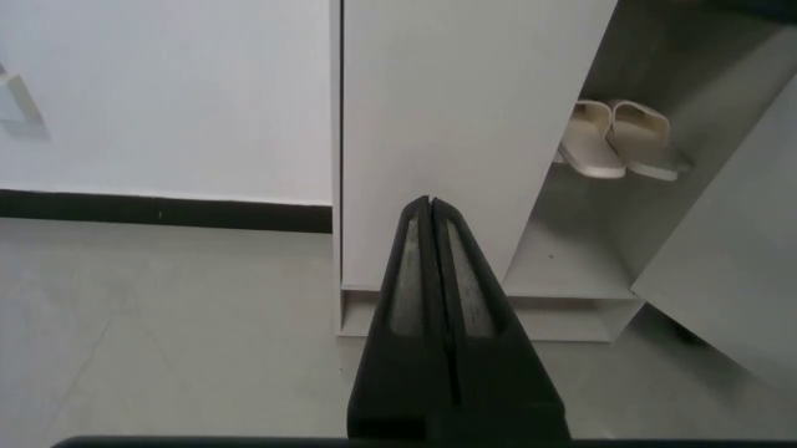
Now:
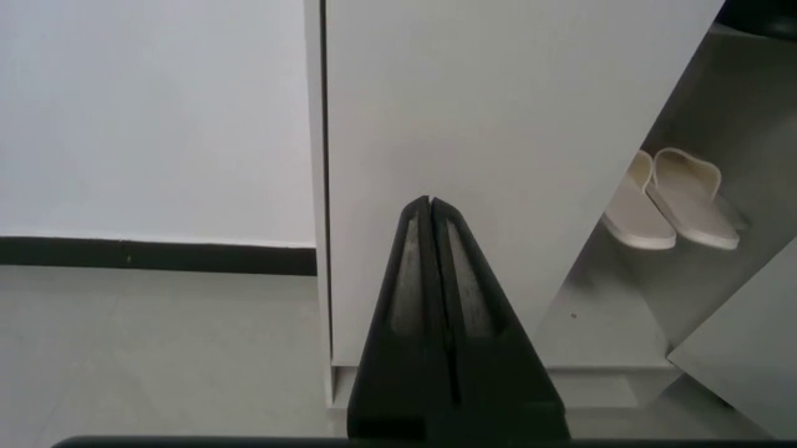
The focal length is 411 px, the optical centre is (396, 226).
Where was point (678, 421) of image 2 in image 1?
[643, 352]
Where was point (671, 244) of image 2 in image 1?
[621, 174]
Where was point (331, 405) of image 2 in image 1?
[340, 332]
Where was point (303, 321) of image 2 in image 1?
[314, 268]
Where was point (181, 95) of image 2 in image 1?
[213, 62]
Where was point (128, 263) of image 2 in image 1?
[159, 219]
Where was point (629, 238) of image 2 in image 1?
[586, 169]
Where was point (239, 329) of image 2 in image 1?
[258, 273]
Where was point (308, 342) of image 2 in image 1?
[319, 285]
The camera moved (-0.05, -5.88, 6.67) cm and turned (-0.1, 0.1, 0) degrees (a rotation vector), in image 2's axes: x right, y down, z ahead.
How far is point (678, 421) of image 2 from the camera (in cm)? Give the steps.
In image 1: (643, 352)
Lens distortion: small
Without the rotation = (643, 352) rotated by (0.1, -0.1, 0) degrees = (642, 351)
Disparity in y = 351 − 421 = -70 px
Pixels from centre = 351 − 226 = 125 px
Depth = (focal length × move down − pixels from centre × move ahead) ÷ disparity = (411 × (-5.88) − 125 × 6.67) ÷ (-70) = (-2416.68 − 833.75) ÷ (-70) = -3250.43 ÷ (-70) = 46.4 cm
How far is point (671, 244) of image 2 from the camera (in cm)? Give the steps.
In image 1: (621, 174)
Lens distortion: small
Without the rotation = (621, 174) rotated by (0.1, -0.1, 0) degrees = (620, 173)
Disparity in y = 173 − 244 = -71 px
Pixels from centre = 173 − 226 = -53 px
Depth = (focal length × move down − pixels from centre × move ahead) ÷ disparity = (411 × (-5.88) − (-53) × 6.67) ÷ (-71) = (-2416.68 − (-353.51)) ÷ (-71) = -2063.17 ÷ (-71) = 29.1 cm
